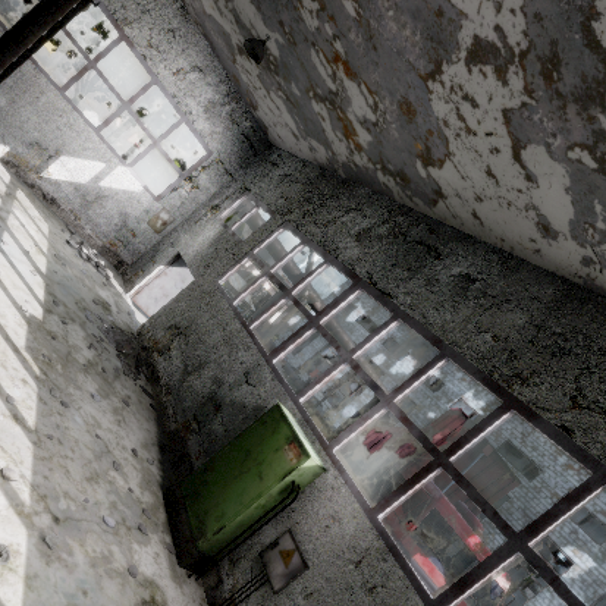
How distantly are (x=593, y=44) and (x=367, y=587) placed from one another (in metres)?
5.91

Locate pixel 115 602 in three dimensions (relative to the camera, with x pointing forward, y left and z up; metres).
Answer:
(4.80, 2.08, -3.32)

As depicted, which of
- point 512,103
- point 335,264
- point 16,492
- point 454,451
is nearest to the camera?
point 16,492

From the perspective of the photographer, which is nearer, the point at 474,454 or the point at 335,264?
the point at 335,264

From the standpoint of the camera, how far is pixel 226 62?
47.2ft

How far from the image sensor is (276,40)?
33.0 ft

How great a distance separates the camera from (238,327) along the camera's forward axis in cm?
1041

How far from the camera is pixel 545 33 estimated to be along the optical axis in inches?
182

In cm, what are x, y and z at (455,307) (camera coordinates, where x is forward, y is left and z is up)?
(766, -242, -11)

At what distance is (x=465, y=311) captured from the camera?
24.6 ft

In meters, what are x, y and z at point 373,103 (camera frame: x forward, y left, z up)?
(8.36, -1.16, 3.31)

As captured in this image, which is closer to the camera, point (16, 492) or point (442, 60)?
point (16, 492)

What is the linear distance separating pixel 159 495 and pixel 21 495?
2840 mm

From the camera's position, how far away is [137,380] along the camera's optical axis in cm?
1023

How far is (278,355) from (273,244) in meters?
10.8

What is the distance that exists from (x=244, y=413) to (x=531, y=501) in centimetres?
2483

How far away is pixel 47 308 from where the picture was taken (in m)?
8.96

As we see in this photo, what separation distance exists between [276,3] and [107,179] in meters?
8.49

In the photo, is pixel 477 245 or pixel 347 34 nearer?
pixel 347 34

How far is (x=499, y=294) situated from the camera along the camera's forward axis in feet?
24.3

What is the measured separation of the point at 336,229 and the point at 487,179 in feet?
14.5

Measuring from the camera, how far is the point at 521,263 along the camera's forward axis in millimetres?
7592

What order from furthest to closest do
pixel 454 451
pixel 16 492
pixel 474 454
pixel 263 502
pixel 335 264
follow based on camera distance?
pixel 474 454 → pixel 335 264 → pixel 263 502 → pixel 454 451 → pixel 16 492
